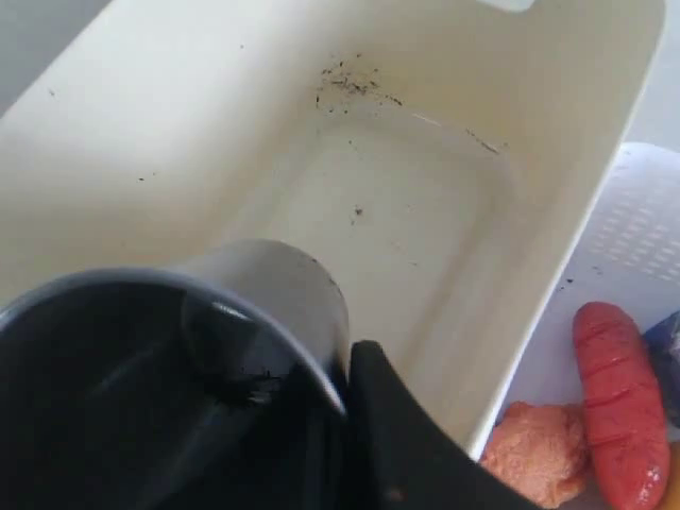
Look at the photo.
Depth of the point at [481, 475] from the viewer?
~6.9 cm
Is the point at [240, 239] nearer to the camera than the point at [288, 432], or the other way round?
the point at [288, 432]
Estimate how far from the lens the point at [339, 176] is.
~31.6 cm
For this photo, is the point at [618, 357] or the point at [337, 402] closer to the camera?
the point at [337, 402]
If you measured straight from the point at [481, 475] to the point at [656, 361] with a ruler, what would you get?
~20.1 cm
